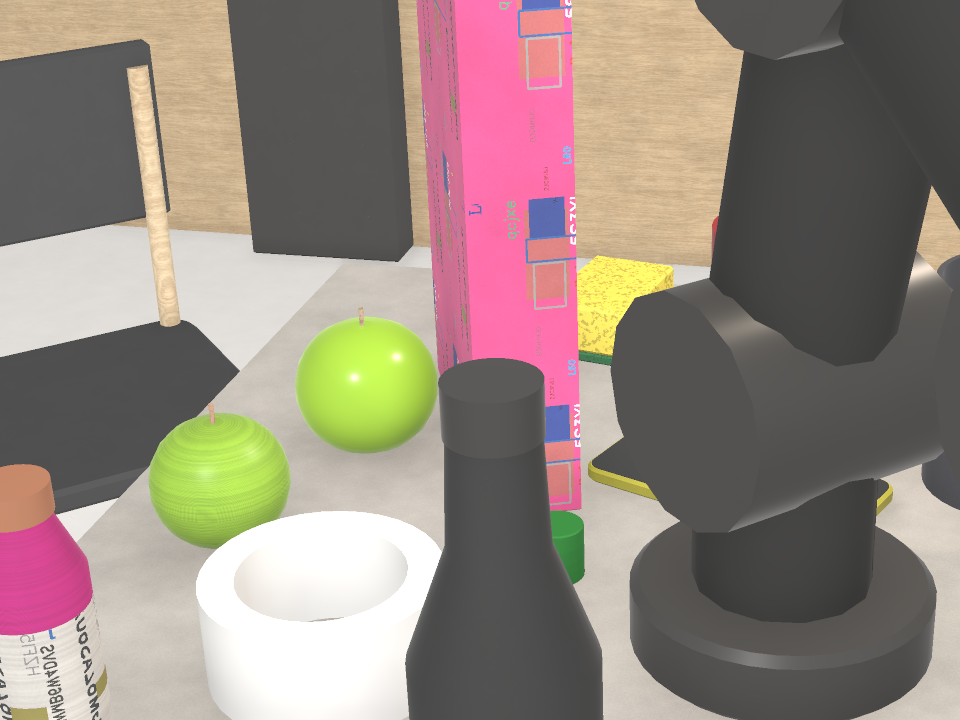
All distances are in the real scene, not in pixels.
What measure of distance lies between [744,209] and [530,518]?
203 millimetres

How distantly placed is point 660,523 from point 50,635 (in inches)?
12.97

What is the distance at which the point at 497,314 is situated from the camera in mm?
811

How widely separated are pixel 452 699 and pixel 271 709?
0.754 ft

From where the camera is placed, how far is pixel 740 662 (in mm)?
681

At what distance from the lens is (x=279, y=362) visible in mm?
1047

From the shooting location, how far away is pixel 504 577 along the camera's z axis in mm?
477

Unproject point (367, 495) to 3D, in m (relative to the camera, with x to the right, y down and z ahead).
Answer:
(-0.060, 0.072, 0.887)

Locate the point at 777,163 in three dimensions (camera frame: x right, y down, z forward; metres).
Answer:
(0.108, -0.071, 0.606)

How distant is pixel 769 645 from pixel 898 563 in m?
0.089

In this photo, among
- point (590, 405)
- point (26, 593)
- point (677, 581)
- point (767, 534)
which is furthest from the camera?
point (590, 405)

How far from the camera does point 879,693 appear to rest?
69.0 cm

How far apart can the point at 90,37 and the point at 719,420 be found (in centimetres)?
345.3

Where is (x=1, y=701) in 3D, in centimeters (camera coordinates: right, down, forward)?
(-18.7, 13.4, 65.4)

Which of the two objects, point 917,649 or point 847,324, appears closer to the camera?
point 847,324

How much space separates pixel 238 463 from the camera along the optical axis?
2.657ft

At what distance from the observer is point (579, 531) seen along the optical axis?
31.08 inches

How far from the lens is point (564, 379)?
831 millimetres

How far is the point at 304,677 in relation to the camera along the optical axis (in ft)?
2.246

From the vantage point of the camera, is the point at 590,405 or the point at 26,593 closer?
the point at 26,593

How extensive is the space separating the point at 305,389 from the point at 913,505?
12.79 inches

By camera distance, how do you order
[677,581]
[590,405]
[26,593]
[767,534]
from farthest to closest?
[590,405]
[677,581]
[767,534]
[26,593]
